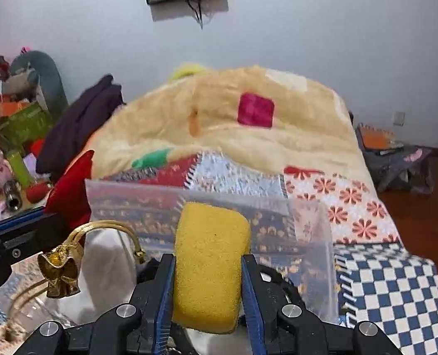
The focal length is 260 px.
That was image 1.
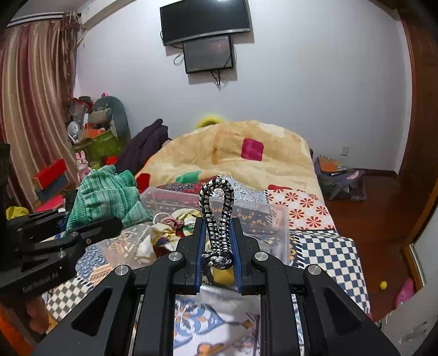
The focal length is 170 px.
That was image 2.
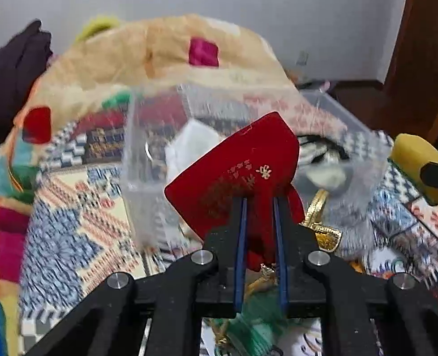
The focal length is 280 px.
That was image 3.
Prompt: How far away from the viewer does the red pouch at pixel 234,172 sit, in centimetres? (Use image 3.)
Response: 13.2 cm

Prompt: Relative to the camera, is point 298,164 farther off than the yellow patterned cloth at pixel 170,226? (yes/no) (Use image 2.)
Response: yes

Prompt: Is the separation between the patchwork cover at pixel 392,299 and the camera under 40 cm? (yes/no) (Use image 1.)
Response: yes

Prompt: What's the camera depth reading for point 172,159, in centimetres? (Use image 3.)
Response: 26.7 cm

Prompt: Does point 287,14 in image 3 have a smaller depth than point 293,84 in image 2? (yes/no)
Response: no

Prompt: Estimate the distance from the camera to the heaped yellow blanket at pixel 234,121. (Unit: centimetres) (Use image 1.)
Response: 59.7 cm

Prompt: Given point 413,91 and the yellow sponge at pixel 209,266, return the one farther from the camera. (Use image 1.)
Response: point 413,91

